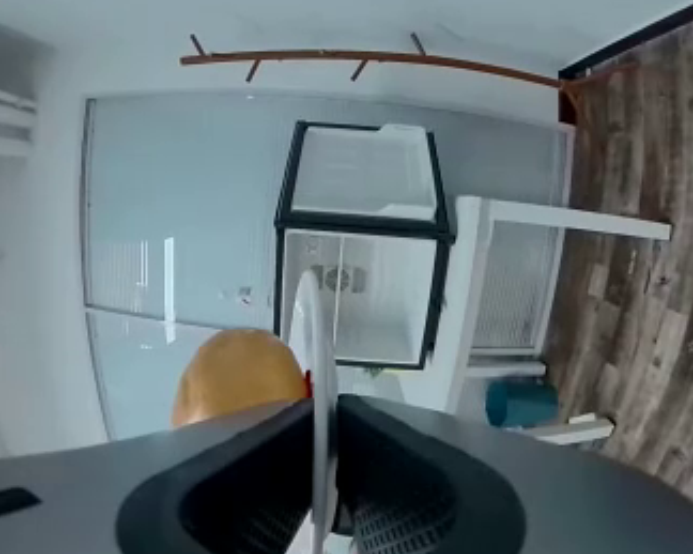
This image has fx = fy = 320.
Guess how far the point at [574, 306] is from the lens. (in centimeters) Leave out the unit.
128.7

What distance is the bun seen at [238, 379] from the camera at in centimeters? Leave out the unit.
12.0

Give the depth of the point at [180, 118] relative to the camera. (in centimeters) Leave out the unit.
119.9

From the camera, how far is the point at [448, 189] in centimeters? Leave out the unit.
133.0

Guess how far the point at [255, 88] is from the lens. (in centimeters) Leave out the unit.
116.8

Depth reading at the point at [629, 129] in centimeters? Leave out the unit.
92.9

What is the direct line distance between the point at [629, 129] and the point at [180, 118] in centimeters? Leave out the unit.
184.1

How far is the point at [471, 379] from where the picture was taken in centimeters? Leave out the unit.
148.4

